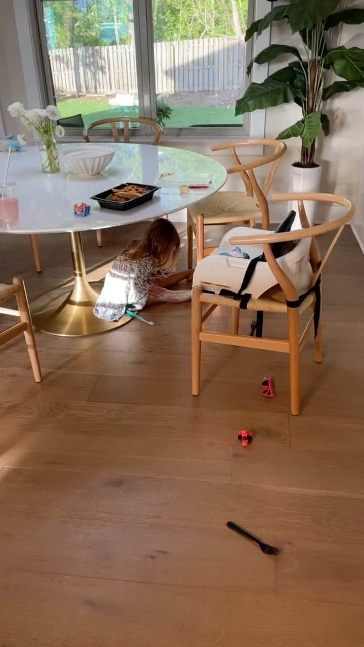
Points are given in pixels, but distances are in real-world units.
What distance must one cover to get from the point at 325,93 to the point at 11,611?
3.27 metres

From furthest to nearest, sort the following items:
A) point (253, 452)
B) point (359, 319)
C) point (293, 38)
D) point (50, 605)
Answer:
point (293, 38) → point (359, 319) → point (253, 452) → point (50, 605)

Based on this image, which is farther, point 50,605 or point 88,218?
point 88,218

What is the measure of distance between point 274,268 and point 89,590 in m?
1.10

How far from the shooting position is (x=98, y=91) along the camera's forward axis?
3.96 meters

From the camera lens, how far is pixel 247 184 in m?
2.93

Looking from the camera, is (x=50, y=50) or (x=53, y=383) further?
(x=50, y=50)

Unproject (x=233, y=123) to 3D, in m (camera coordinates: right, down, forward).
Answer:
(0.38, -1.46, 3.96)

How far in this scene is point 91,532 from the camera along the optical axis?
160 cm

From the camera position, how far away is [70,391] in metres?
2.21

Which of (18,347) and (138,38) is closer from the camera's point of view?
(18,347)

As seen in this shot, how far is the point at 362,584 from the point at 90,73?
3.69 m

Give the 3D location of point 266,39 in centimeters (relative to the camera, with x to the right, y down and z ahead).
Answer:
(54, -183, 349)

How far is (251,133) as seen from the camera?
12.5ft

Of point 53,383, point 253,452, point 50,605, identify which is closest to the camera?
point 50,605

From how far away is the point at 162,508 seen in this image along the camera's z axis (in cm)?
167

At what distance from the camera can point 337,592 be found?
55.8 inches

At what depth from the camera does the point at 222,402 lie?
212 cm

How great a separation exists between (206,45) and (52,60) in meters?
1.12

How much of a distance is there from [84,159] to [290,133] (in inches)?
61.4

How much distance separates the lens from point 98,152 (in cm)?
262

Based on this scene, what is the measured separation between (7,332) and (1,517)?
71 centimetres

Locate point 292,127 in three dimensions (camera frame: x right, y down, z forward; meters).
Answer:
(0.69, -1.22, 3.36)
